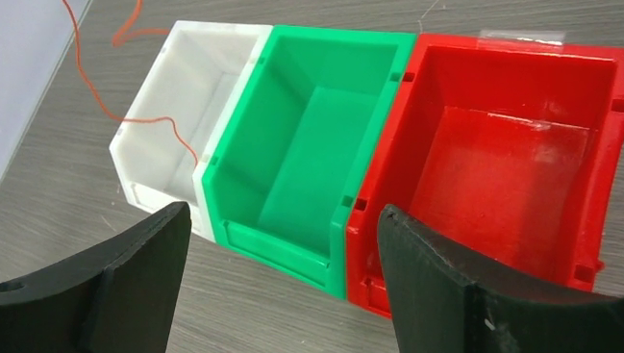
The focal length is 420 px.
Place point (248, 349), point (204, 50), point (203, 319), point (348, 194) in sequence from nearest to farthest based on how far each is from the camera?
point (348, 194) → point (248, 349) → point (203, 319) → point (204, 50)

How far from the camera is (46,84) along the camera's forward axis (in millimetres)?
613

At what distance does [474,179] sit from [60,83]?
1.932 ft

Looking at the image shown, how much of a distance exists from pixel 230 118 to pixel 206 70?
138mm

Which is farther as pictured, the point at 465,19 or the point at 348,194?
the point at 465,19

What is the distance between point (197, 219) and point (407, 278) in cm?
26.1

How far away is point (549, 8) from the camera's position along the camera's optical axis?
33.3 centimetres

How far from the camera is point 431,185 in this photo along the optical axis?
31.7 cm

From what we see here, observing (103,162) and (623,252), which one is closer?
(623,252)

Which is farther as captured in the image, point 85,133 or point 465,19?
point 85,133

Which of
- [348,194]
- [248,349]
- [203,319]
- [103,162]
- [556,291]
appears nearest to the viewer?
[556,291]

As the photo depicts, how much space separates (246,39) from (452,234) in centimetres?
23.1

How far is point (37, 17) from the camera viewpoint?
2.169 feet

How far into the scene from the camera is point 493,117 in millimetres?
317

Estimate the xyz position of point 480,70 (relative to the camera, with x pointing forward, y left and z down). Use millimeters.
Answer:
(275, -110, -69)

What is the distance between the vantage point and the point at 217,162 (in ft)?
1.006

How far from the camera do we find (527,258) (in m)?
0.276

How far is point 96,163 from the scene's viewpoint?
1.609 feet

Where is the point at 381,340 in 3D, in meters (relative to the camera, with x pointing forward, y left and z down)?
(0.295, -0.048, 0.114)

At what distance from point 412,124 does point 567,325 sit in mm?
238

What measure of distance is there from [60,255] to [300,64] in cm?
34.8

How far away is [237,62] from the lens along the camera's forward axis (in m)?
0.413

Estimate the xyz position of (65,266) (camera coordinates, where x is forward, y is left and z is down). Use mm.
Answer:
(86, 53, 19)
